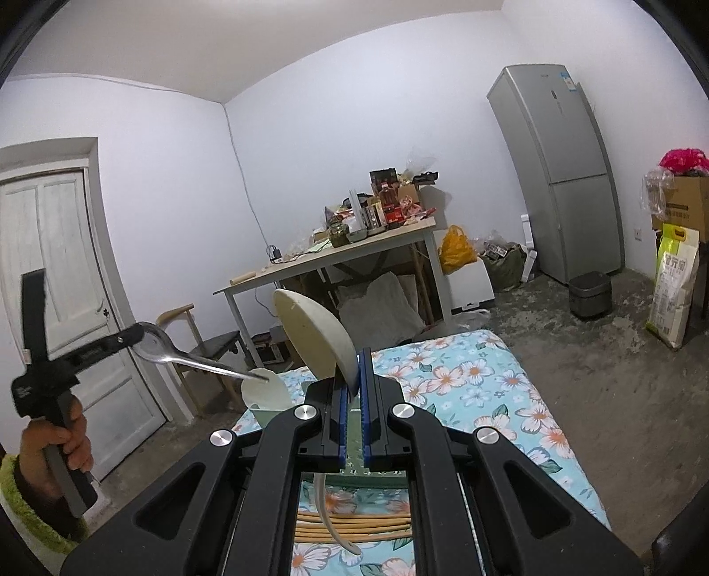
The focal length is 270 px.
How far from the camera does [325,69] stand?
2.012 m

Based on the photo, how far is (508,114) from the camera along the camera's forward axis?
1.478 m

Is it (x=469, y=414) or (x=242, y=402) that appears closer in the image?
(x=469, y=414)

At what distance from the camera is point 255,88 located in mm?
2240

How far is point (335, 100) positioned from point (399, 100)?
599 millimetres

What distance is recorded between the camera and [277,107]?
7.394 ft

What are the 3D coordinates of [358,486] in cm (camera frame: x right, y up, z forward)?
(0.9, -25.0, 28.9)

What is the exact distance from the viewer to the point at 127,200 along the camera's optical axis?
129.8 centimetres

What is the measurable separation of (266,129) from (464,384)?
2.882 metres

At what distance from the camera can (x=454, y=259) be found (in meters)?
1.835

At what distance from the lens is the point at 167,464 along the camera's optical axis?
1.012 meters

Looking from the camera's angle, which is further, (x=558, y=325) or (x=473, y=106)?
(x=473, y=106)

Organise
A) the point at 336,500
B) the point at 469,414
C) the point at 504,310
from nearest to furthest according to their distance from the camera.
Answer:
the point at 336,500 → the point at 469,414 → the point at 504,310

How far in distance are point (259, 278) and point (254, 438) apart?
1.312m

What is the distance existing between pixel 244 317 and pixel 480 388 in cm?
211.3

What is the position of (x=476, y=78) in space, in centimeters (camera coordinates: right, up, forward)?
(111.0, 189.9, 166.2)

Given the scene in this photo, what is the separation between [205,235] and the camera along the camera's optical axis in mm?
1988

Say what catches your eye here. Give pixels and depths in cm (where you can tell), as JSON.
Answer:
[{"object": "white door", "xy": [66, 287]}, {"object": "floral cloth", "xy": [487, 390], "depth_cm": 37.3}, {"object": "fridge", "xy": [563, 168], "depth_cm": 125.6}, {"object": "spoon", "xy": [177, 355]}, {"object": "pale green holder", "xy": [354, 445]}, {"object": "cream rice paddle", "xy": [309, 336], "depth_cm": 10.7}]
